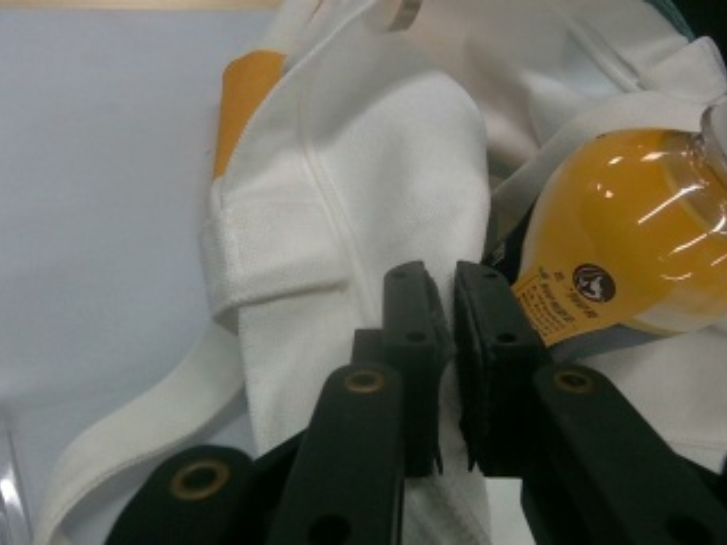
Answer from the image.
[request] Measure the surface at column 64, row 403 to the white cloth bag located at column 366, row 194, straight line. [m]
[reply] 0.130m
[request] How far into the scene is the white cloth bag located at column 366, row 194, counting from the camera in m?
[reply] 0.135m
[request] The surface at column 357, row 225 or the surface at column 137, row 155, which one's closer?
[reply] the surface at column 357, row 225
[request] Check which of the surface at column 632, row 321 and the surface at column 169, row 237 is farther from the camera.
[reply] the surface at column 169, row 237
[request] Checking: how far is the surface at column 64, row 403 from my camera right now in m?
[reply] 0.175m
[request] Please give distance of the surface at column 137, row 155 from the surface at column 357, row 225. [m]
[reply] 0.142m
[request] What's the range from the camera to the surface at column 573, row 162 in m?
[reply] 0.128m
